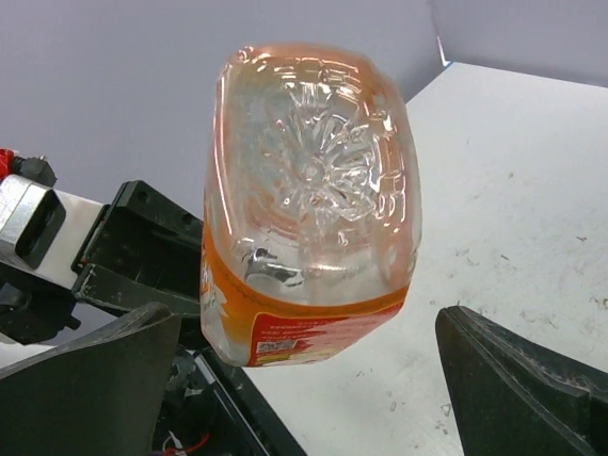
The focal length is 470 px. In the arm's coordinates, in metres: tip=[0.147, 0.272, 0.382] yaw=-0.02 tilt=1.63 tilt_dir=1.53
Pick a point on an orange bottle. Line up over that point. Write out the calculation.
Orange bottle: at (313, 233)
Going straight down, the gripper lands at: (320, 332)
Error right in the picture ≈ 0.013 m
Error up in the picture ≈ 0.008 m
Picture right, in the arm's axes = (cos(yaw), sin(yaw)) = (cos(-0.02), sin(-0.02)) = (1.000, -0.020)
Picture up, in the arm's axes = (-sin(yaw), cos(yaw)) = (0.020, 1.000)
Move = error right × picture right + error up × picture up = 0.013 × (1.000, -0.020) + 0.008 × (0.020, 1.000) = (0.013, 0.008) m
New position = tip + move = (0.147, 0.272) + (0.013, 0.008) = (0.160, 0.280) m
Distance to move = √(0.013² + 0.008²) = 0.015 m
Lined up to begin with (within 0.02 m)? 0.015 < 0.02, so yes
